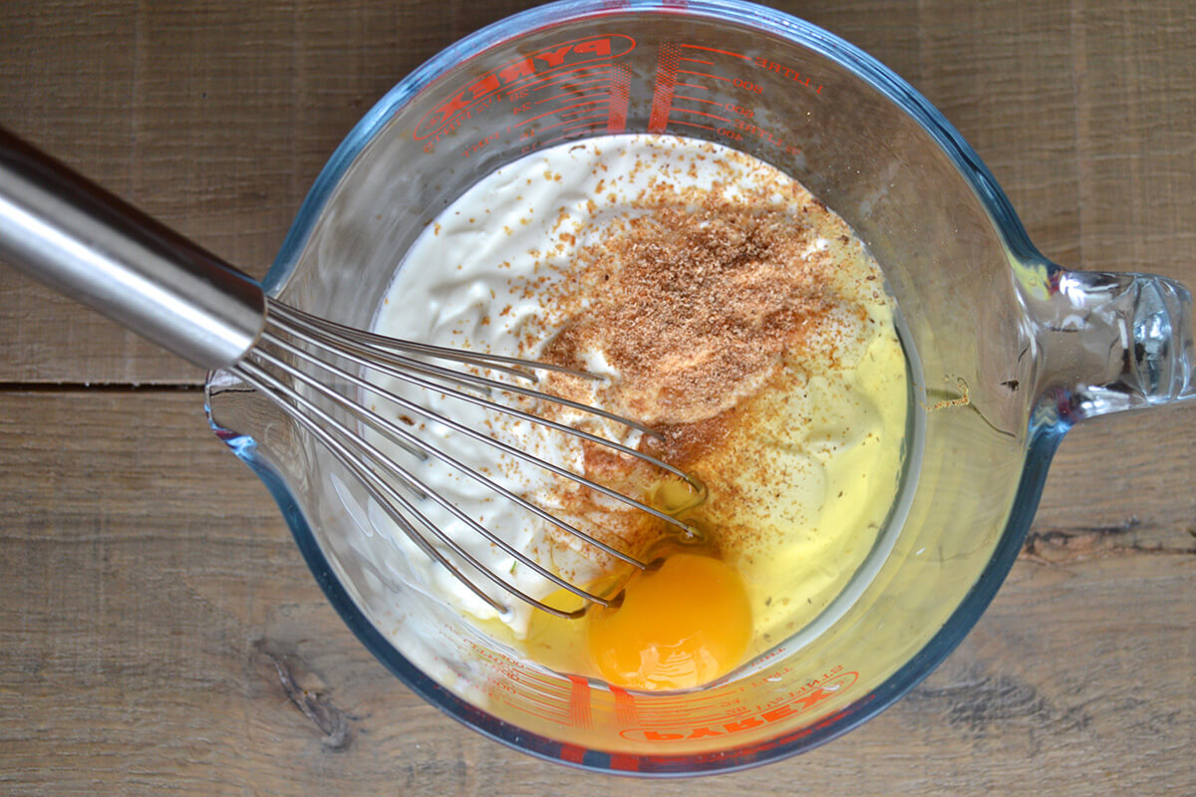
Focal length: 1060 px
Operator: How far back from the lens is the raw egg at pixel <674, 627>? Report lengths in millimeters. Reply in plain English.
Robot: In this image, the depth of the raw egg at pixel <674, 627> is roughly 243 millimeters.
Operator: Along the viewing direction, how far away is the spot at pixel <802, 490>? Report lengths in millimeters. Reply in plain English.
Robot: The spot at pixel <802, 490> appears at a camera distance of 255 millimeters.
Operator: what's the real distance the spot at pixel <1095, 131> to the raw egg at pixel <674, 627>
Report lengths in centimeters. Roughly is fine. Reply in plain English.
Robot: The estimated distance from the raw egg at pixel <674, 627> to the spot at pixel <1095, 131> is 17 centimeters.
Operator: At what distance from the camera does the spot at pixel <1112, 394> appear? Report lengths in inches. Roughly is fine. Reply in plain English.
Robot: In this image, the depth of the spot at pixel <1112, 394> is roughly 8 inches.
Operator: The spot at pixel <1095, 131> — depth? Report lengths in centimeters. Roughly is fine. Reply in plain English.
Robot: The range from the camera to the spot at pixel <1095, 131> is 27 centimeters.
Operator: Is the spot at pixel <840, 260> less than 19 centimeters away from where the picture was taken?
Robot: no
